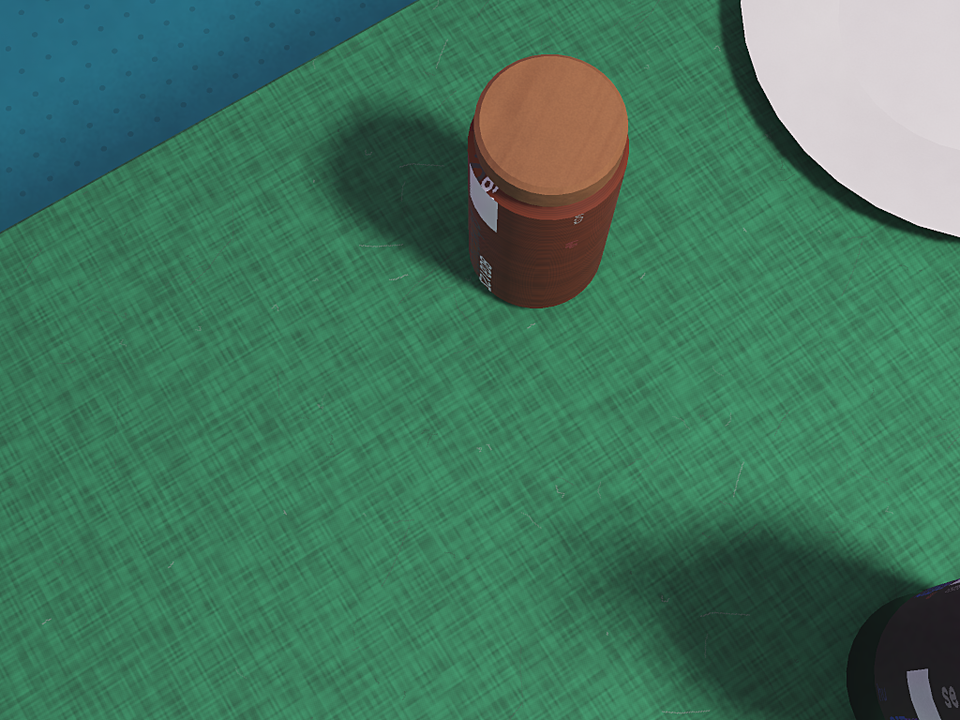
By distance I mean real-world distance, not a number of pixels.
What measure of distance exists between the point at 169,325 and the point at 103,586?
118 millimetres

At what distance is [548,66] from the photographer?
47.7 centimetres

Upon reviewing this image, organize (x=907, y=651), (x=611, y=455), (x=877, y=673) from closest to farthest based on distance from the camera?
(x=907, y=651), (x=877, y=673), (x=611, y=455)

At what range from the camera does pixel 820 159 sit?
1.938 feet

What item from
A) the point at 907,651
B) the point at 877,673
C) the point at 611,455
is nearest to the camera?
the point at 907,651

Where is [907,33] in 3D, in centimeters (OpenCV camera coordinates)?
(20.5, -15.7, 62.4)

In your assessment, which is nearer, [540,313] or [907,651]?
[907,651]

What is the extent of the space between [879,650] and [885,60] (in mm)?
282

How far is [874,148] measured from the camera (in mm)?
600

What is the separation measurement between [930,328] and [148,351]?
0.352m

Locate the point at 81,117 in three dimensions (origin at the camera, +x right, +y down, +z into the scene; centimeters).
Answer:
(-48.3, -29.3, 157.5)

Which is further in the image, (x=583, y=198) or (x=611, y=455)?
(x=611, y=455)

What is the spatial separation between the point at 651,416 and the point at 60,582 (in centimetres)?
26.5

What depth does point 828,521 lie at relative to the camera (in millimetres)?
564

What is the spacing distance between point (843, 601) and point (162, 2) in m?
1.317

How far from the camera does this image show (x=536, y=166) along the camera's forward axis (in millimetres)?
466

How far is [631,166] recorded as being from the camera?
23.98 inches

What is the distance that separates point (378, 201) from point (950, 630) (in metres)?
0.312

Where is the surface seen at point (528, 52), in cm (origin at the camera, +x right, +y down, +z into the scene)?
(2.3, -14.7, 62.5)

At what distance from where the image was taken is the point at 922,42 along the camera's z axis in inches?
24.51

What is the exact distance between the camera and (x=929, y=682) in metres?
0.446

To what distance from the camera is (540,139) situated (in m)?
0.469
